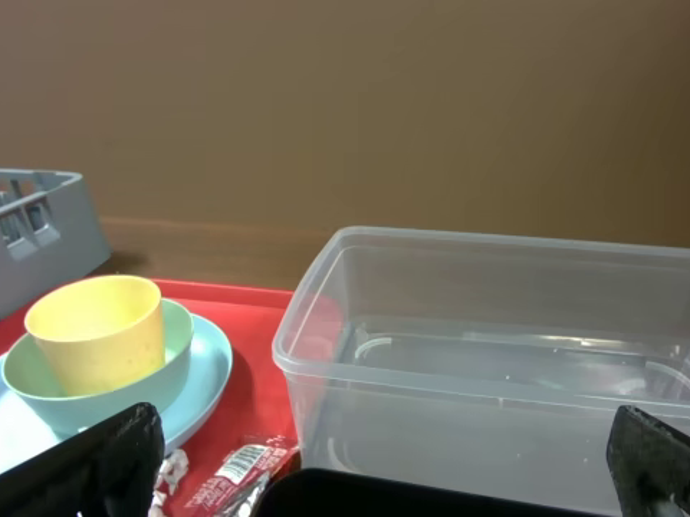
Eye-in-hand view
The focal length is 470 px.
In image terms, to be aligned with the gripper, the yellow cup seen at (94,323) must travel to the right.
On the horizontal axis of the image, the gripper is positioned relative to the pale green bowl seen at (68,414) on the right.
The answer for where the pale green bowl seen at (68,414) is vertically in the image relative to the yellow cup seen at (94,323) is down.
